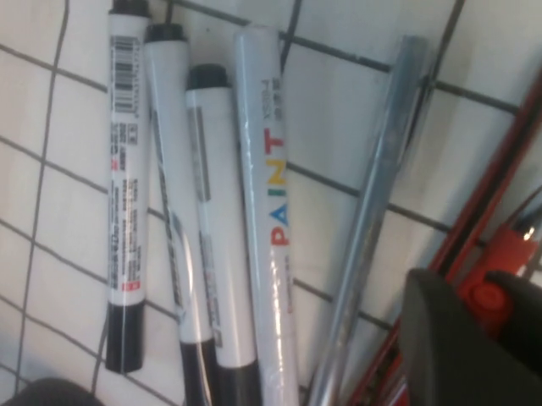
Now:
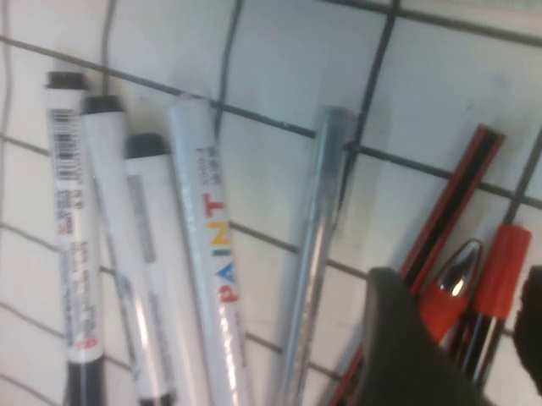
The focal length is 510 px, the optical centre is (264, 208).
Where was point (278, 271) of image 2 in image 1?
[334, 215]
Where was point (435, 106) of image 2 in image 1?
[521, 39]
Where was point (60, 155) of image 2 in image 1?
[119, 85]
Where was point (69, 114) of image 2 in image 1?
[131, 42]
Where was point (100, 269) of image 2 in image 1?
[148, 210]
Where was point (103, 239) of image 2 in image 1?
[153, 179]
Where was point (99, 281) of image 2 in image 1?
[146, 222]
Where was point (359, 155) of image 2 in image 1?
[434, 90]
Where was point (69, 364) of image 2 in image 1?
[110, 306]
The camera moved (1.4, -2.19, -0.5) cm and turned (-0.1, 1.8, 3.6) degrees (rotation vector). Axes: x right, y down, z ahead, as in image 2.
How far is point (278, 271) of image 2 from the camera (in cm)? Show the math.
Match in image 1: (334, 215)
Lens distortion: small
With the camera's turn undone = (334, 215) rotated by (0.1, -1.8, -3.6) degrees = (318, 210)
Parallax in y = 210 - 271 = -61 px
Pixels from centre = 210 - 208 = 2 px
Depth = (focal length * move down - pixels from centre * move ahead) / parallax = (510 * (-2.19) - 2 * (-0.5)) / (-61) = (-1116.9 - (-1)) / (-61) = -1115.9 / (-61) = 18.3 cm
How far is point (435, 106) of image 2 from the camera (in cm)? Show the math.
Match in image 1: (521, 39)
Lens distortion: small
With the camera's turn undone = (521, 39) rotated by (0.1, -1.8, -3.6) degrees = (490, 25)
Parallax in y = 25 - 106 = -81 px
Pixels from centre = 25 - 208 = -183 px
Depth = (focal length * move down - pixels from centre * move ahead) / parallax = (510 * (-2.19) - (-183) * (-0.5)) / (-81) = (-1116.9 - 91.5) / (-81) = -1208.4 / (-81) = 14.9 cm
